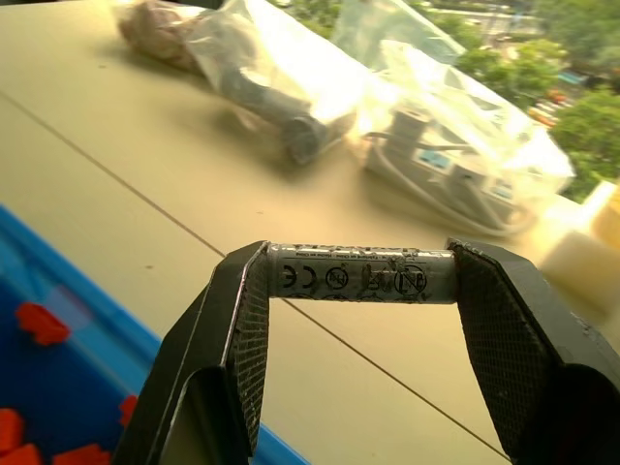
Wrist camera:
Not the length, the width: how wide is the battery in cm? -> 1.3 centimetres
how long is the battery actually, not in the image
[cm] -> 4.5 centimetres
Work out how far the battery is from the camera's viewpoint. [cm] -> 9.4 centimetres
